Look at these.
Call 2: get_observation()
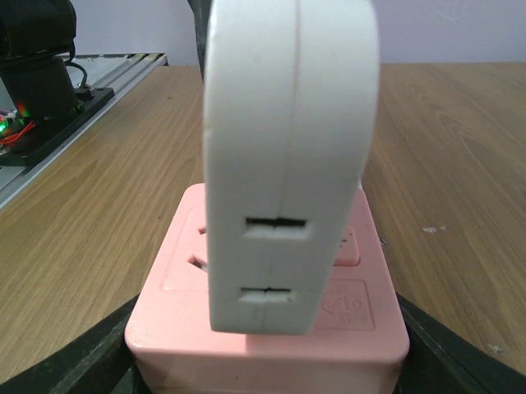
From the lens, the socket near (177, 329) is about 64 millimeters away.
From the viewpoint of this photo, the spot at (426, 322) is 69 millimeters away.
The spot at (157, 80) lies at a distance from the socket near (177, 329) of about 511 millimeters.
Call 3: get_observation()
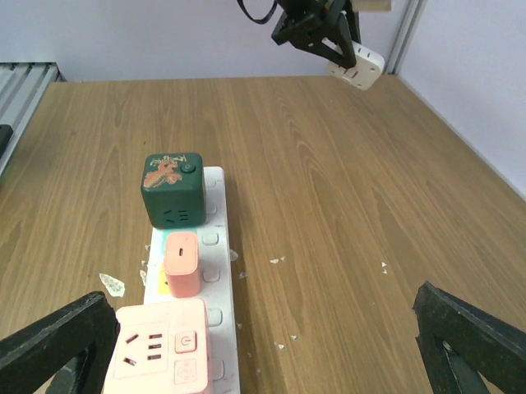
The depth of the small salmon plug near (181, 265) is 260 millimeters.
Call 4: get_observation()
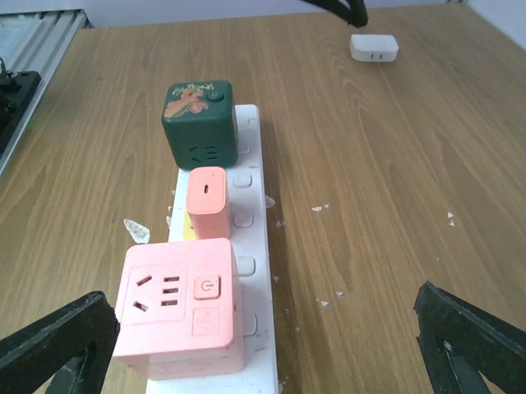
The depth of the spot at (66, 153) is 356 millimeters.
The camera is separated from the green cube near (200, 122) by 252 millimeters.
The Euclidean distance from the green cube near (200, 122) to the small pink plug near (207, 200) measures 70 millimeters.
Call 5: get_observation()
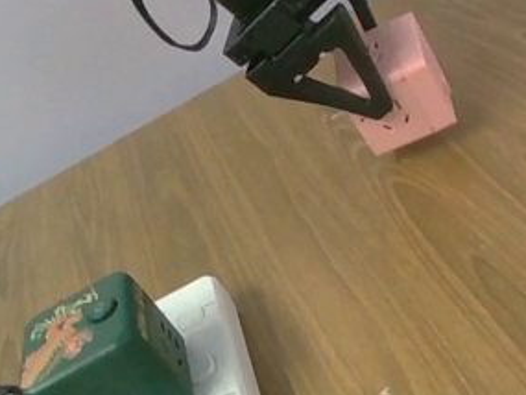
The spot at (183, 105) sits 709 millimeters from the camera.
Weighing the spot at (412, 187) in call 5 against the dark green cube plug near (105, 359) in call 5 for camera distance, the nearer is the dark green cube plug near (105, 359) in call 5.
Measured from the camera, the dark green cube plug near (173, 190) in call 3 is 295 millimeters away.
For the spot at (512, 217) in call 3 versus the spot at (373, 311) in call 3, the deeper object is the spot at (512, 217) in call 3.
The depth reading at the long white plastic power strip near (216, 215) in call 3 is 353 millimeters.
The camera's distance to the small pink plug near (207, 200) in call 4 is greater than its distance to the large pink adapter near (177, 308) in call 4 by 65 millimeters.
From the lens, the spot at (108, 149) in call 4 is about 359 millimeters away.
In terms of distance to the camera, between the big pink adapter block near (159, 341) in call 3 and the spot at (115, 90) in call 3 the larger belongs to the spot at (115, 90) in call 3.
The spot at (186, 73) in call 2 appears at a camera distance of 525 millimeters.
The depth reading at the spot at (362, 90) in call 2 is 30 millimeters.
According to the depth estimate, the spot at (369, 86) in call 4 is 428 millimeters from the camera.
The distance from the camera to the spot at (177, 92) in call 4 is 272 millimeters.
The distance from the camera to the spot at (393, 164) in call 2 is 288 millimeters.
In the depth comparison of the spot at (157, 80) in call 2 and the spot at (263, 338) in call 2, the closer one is the spot at (263, 338) in call 2.
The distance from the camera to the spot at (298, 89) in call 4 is 426 millimeters.
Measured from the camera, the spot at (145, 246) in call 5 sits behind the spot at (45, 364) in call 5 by 212 millimeters.
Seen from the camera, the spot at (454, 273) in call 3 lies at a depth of 360 millimeters.
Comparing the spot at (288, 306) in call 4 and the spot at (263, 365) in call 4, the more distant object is the spot at (288, 306) in call 4.
